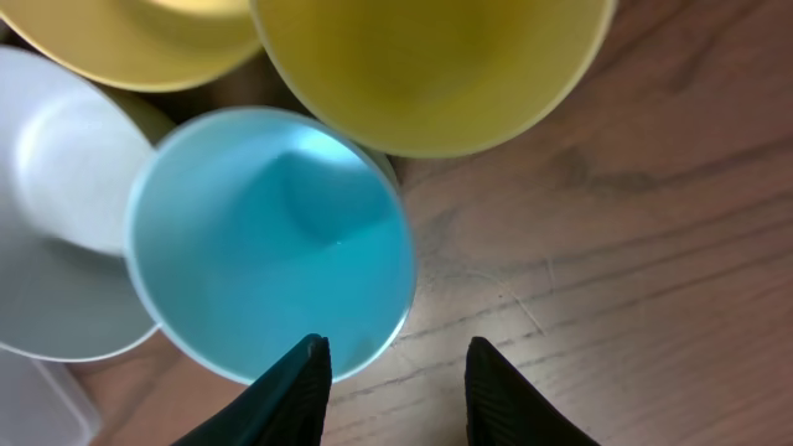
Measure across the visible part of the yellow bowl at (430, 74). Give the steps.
Physical span ≈ 6.3 cm
Edges: (285, 78), (579, 78)
Span in pixels = 579 − 285 = 294 px
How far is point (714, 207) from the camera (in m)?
0.173
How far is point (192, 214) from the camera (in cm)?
12.0
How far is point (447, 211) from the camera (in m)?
0.182
